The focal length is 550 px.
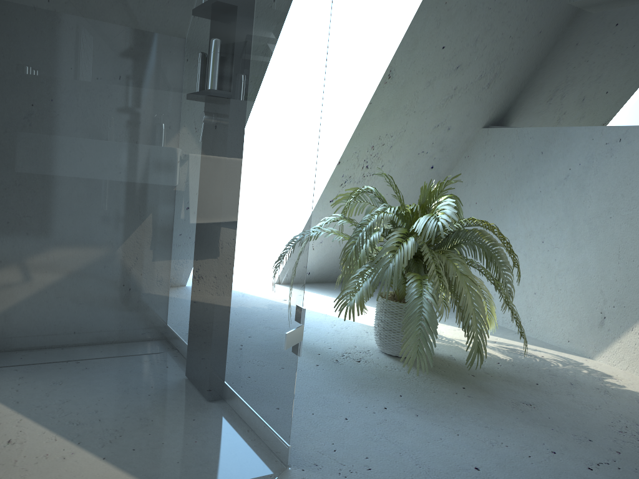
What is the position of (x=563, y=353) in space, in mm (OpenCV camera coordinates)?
(1313, 617, 2982)

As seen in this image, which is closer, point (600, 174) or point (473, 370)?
point (473, 370)

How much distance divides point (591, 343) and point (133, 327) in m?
2.72

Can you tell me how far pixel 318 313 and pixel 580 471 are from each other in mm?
1821

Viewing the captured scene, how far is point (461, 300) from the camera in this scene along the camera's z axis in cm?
230

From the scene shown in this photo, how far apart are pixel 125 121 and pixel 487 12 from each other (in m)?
2.64

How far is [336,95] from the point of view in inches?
133

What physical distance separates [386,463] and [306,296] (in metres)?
2.12

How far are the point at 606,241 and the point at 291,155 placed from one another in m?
2.22

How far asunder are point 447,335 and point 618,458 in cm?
132

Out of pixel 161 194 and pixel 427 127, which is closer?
pixel 161 194

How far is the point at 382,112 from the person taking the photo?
3.20 meters

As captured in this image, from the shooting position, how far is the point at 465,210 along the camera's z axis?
3.73m

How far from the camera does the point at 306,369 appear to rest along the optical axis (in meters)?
2.37

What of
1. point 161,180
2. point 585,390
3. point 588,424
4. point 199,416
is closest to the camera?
point 161,180

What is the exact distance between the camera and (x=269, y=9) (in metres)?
1.15

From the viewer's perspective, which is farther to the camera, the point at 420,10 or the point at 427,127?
the point at 427,127

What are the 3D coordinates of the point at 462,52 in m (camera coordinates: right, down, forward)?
(0.80, -1.04, 3.09)

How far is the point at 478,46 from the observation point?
3098 mm

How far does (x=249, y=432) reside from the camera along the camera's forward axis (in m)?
1.33

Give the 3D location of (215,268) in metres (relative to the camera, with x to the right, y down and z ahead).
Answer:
(-0.21, 0.06, 1.10)

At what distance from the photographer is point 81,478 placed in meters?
0.84

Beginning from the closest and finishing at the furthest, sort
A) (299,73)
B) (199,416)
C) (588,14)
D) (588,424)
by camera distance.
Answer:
(199,416) < (299,73) < (588,424) < (588,14)
